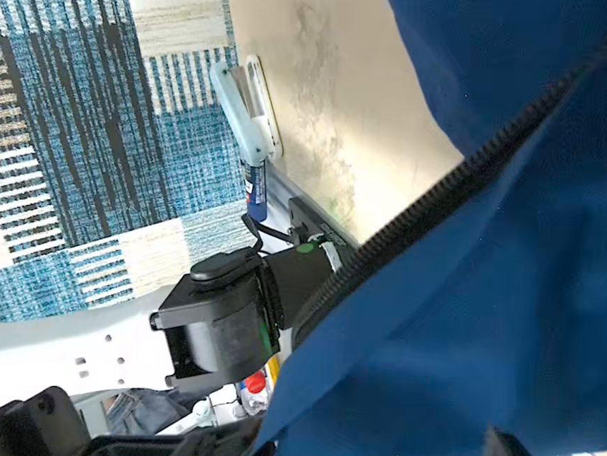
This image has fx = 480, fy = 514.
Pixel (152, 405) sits 44 centimeters from the camera.
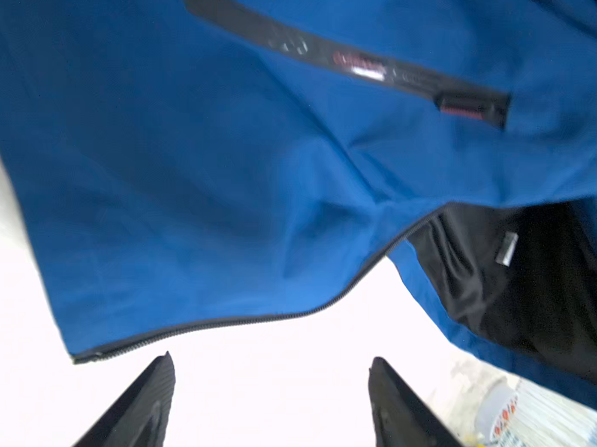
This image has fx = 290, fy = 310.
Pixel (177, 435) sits 19 centimeters from the camera.
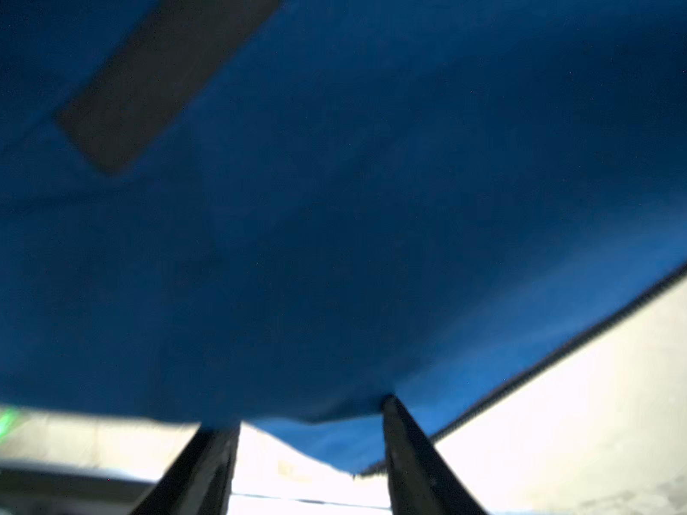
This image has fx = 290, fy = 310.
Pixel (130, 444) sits 13 centimeters from the camera.
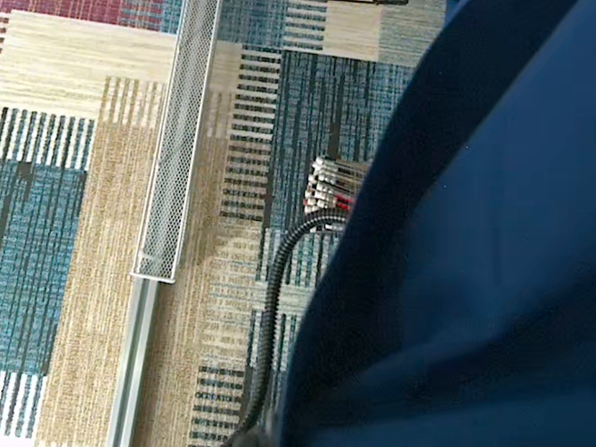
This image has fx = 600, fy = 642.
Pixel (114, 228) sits 84 centimeters from the camera.
